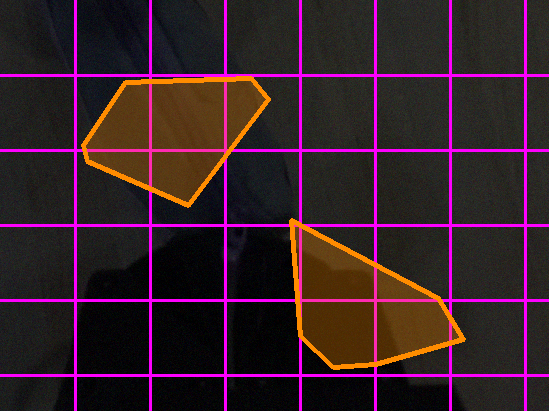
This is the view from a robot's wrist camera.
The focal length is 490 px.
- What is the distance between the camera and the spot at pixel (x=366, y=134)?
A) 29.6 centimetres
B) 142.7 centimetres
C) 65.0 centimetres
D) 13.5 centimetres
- A)
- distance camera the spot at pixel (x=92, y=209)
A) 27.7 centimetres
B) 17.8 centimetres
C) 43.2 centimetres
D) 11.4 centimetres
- A)
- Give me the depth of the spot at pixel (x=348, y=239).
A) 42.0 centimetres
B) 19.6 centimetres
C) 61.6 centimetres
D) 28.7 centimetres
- D)
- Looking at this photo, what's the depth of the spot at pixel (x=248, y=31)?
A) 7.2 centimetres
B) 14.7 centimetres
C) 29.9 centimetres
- C)
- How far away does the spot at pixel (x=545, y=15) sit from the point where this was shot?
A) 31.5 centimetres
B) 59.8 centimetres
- A)
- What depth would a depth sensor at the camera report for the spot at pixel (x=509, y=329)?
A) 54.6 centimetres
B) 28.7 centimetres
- B)
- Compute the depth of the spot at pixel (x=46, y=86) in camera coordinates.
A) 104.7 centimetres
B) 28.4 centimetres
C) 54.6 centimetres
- B)
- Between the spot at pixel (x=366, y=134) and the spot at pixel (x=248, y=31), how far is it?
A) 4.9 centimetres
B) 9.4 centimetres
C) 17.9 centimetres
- B)
